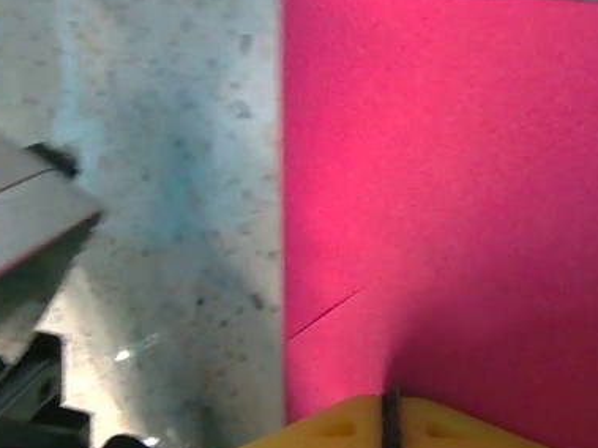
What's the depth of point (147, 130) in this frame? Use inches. 5.6 inches
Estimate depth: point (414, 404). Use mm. 85 millimetres
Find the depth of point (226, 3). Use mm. 109 millimetres
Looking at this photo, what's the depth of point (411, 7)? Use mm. 73 millimetres
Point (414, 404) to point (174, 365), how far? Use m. 0.089 metres
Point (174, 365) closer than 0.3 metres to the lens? Yes
